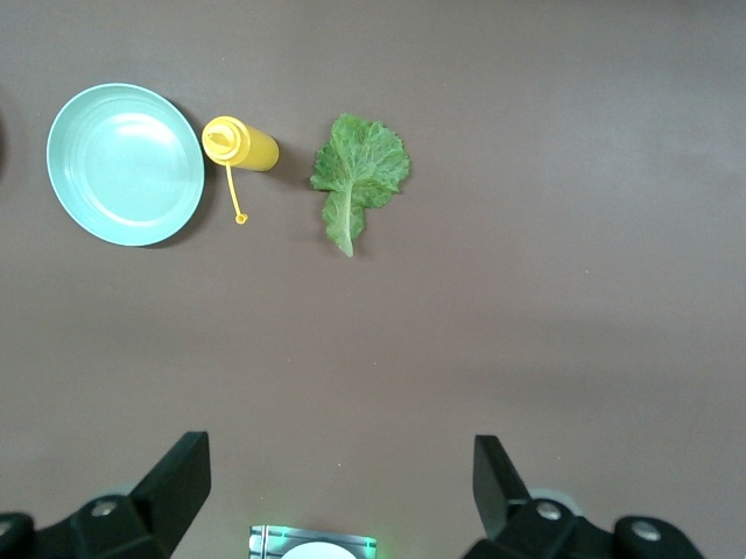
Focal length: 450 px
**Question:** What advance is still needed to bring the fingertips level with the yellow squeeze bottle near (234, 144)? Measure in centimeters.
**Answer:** About 29 cm, forward only.

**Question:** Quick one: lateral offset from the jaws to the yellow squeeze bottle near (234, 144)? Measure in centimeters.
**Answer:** 12 cm left, roughly.

